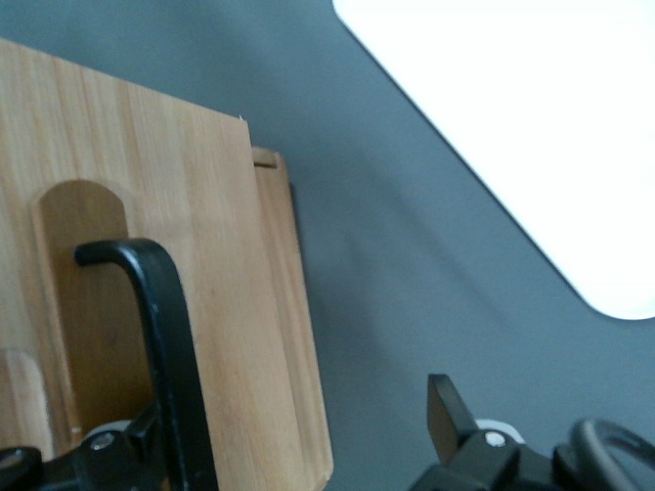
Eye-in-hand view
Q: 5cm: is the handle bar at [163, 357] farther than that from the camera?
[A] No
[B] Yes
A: [B]
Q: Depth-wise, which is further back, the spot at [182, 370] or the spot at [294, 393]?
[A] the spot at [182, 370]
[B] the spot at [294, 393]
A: [B]
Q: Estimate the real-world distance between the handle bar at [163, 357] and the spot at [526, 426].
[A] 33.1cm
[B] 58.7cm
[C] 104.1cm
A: [A]
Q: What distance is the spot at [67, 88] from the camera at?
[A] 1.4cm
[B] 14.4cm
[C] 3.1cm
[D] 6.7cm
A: [B]
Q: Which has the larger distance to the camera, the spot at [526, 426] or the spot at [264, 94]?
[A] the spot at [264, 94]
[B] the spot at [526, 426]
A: [A]
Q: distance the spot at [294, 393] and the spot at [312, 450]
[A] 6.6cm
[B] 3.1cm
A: [A]
